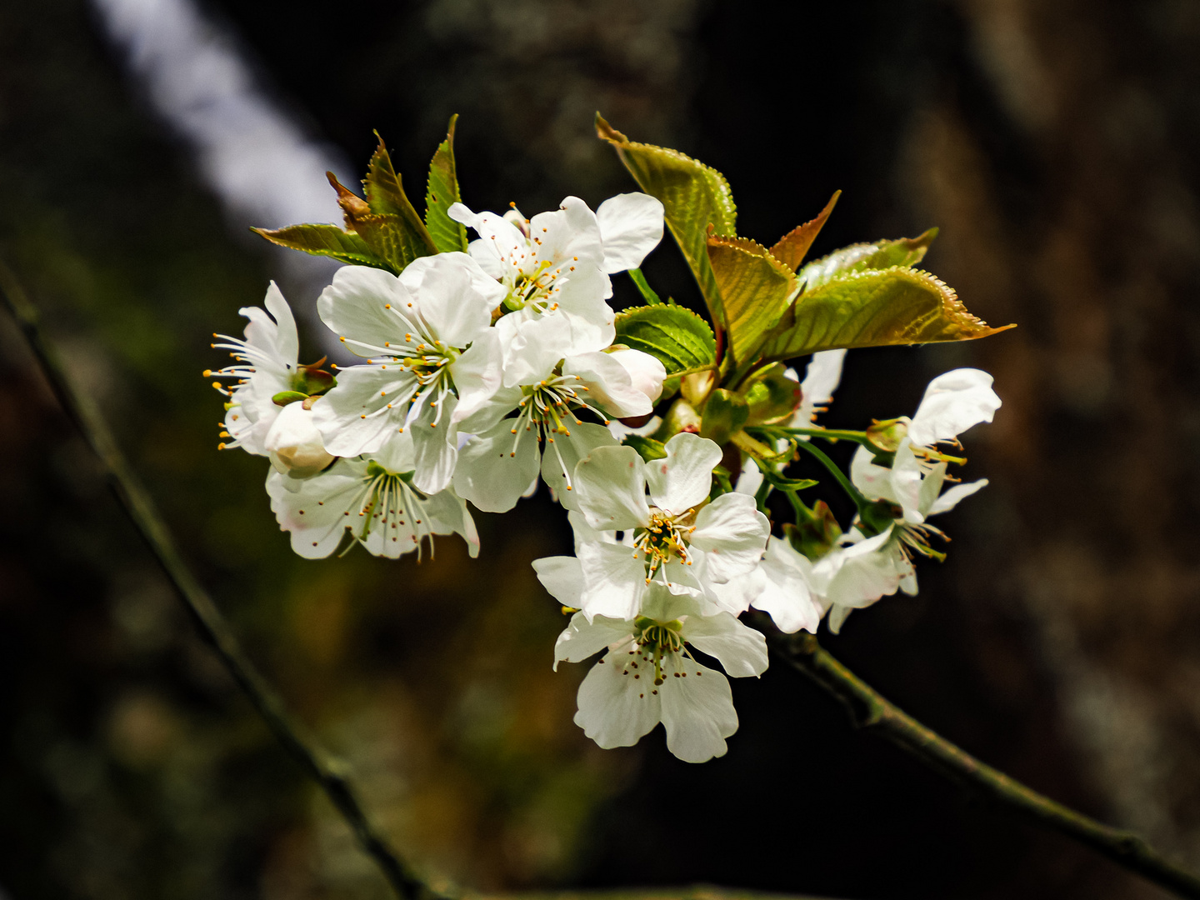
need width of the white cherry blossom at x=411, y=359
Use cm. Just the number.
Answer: 2.8
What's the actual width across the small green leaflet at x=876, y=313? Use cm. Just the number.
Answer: 1.0
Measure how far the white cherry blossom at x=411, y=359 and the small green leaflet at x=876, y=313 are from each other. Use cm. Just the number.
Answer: 6.1
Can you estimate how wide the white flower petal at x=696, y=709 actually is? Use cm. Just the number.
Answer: 1.0
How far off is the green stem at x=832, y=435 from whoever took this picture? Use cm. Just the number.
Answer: 12.3
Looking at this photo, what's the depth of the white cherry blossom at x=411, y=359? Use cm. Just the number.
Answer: 11.3
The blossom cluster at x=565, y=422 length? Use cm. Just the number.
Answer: 9.4
